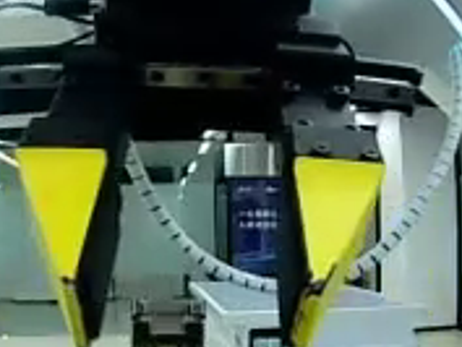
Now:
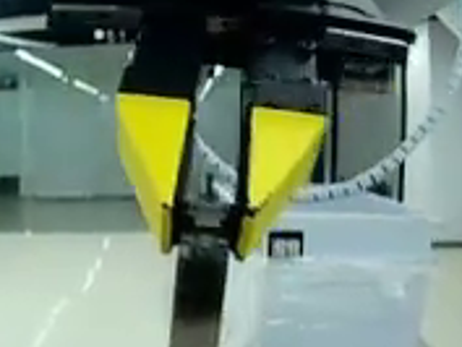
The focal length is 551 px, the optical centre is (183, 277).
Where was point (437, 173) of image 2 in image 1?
[412, 258]
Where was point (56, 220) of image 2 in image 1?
[33, 324]
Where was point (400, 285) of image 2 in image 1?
out of view
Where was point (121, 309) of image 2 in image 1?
out of view
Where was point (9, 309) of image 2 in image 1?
out of view
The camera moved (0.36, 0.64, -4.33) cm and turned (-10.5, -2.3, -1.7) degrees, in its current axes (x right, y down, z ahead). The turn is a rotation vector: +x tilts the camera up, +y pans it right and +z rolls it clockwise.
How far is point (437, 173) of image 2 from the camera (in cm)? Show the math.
Match in image 1: (412, 258)
Lens distortion: too large to triangulate
Estimated depth ≈ 509.7 cm
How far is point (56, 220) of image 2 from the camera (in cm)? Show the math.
Match in image 1: (33, 324)
Lens distortion: small
With the camera's turn undone = (33, 324) rotated by (10.5, 2.3, 1.7) degrees = (56, 219)
Parallax in y = 219 - 220 = -1 px, too small to triangulate
Estimated depth ≈ 563.0 cm
